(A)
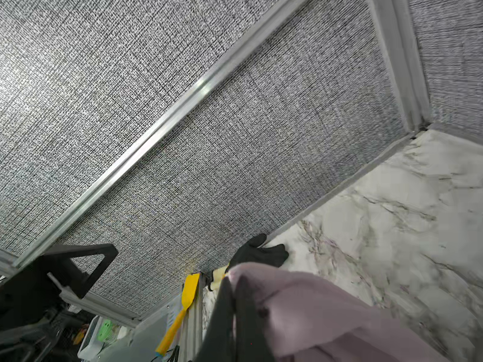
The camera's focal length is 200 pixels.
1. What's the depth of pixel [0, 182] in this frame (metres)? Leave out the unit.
0.440
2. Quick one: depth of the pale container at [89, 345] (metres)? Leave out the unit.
0.721
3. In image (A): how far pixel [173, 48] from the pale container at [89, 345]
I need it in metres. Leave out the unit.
0.942
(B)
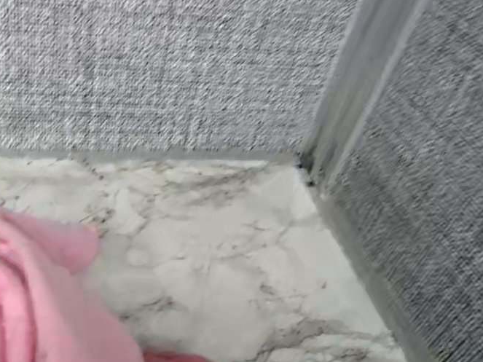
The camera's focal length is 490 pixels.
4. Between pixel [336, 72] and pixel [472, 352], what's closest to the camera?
pixel [472, 352]
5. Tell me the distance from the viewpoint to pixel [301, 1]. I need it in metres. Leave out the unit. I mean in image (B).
0.525
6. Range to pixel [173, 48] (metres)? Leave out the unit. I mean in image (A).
0.378
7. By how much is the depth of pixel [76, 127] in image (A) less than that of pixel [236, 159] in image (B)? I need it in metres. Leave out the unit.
0.155
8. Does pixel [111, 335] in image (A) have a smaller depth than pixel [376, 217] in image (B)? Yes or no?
No
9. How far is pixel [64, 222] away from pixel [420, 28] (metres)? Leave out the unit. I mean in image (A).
0.856
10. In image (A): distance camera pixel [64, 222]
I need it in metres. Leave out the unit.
0.483
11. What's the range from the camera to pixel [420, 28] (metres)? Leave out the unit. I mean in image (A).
0.381
